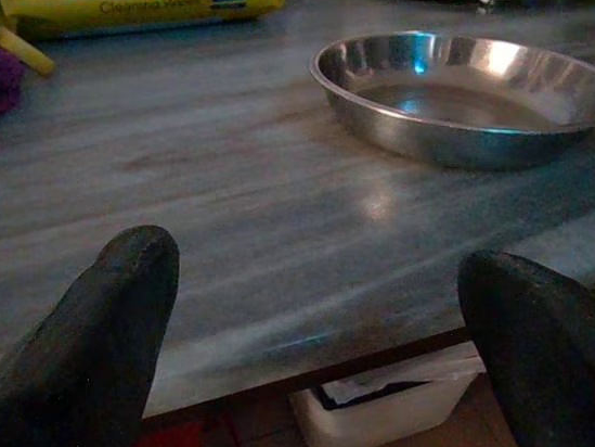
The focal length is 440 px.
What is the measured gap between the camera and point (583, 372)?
6.5cm

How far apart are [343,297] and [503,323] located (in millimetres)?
66

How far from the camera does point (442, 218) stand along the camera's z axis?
0.182 m

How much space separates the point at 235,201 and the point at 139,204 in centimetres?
4.1

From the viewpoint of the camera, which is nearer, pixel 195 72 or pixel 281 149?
pixel 281 149

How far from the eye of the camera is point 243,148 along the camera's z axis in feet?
0.738

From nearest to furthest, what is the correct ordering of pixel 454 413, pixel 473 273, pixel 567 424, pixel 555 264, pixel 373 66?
pixel 567 424, pixel 473 273, pixel 555 264, pixel 373 66, pixel 454 413

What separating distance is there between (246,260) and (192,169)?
70 mm

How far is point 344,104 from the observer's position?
8.79 inches

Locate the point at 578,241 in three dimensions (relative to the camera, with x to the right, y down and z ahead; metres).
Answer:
(0.110, 0.007, 0.174)

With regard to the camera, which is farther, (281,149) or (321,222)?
(281,149)

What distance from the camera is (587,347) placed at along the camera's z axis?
0.066m

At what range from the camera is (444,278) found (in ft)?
0.513

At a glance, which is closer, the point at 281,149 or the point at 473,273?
the point at 473,273

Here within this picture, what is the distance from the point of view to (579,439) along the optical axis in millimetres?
65

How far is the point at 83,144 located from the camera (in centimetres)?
22.6

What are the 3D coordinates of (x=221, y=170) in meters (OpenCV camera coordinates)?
(-0.036, -0.025, 0.207)

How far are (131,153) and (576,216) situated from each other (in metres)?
0.205

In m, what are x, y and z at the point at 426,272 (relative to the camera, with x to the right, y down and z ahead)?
(0.046, 0.018, 0.158)

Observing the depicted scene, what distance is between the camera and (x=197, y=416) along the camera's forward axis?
0.126 m

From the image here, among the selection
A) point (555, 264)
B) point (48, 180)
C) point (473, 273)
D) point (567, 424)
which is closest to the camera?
point (567, 424)

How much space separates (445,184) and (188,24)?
299 mm

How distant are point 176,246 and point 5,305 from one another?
0.082 metres
